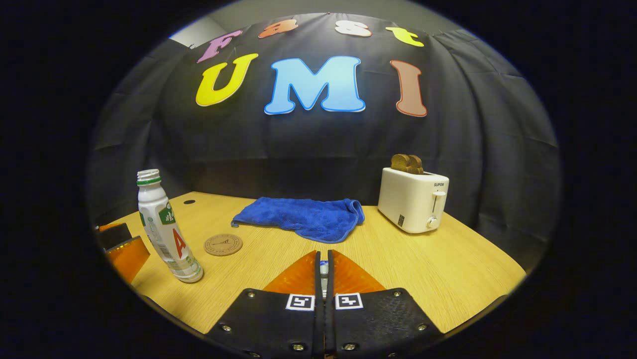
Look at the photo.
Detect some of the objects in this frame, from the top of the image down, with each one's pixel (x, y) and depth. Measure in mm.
blue letter M: [338, 73], 464 mm
white toaster: [415, 203], 317 mm
blue towel: [331, 222], 394 mm
round brown coaster: [223, 244], 275 mm

